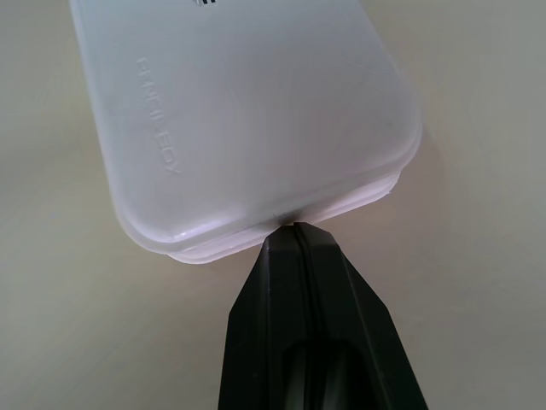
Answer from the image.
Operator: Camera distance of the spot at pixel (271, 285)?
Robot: 6 cm
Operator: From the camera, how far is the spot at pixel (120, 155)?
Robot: 9 cm
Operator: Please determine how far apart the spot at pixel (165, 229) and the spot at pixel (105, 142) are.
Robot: 3 cm
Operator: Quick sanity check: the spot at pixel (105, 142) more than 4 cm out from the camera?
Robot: Yes
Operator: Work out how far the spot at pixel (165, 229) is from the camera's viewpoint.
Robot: 8 cm
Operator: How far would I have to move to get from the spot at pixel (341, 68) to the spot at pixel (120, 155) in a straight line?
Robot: 6 cm
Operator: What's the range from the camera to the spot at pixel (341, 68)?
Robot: 9 cm
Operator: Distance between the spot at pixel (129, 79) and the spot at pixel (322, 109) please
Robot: 6 cm
